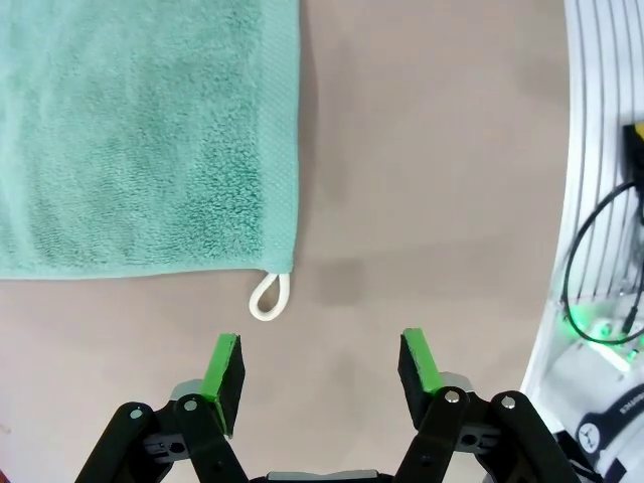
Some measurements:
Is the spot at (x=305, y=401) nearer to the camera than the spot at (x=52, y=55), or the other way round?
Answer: spot at (x=52, y=55)
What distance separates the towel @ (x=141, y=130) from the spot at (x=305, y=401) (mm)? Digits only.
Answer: 190
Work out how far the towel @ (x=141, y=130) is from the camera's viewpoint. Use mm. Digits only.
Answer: 164
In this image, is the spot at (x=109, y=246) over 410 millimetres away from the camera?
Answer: nope
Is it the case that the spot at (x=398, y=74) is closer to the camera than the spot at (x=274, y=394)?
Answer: yep
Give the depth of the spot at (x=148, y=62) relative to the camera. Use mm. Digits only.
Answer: 153
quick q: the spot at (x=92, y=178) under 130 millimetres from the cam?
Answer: nope
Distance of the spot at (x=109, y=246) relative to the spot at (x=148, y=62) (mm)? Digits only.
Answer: 103
